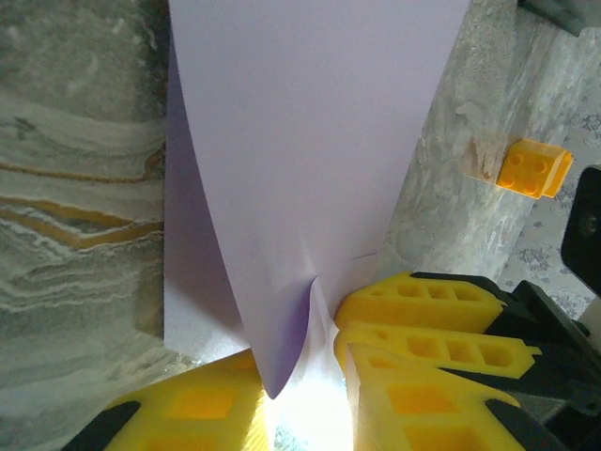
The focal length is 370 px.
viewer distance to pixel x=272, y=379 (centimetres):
8
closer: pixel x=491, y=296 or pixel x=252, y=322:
pixel x=252, y=322
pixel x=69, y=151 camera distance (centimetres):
5
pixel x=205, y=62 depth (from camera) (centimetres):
6
